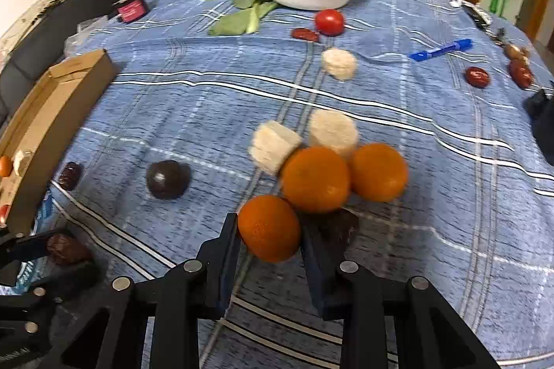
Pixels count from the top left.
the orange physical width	3cm
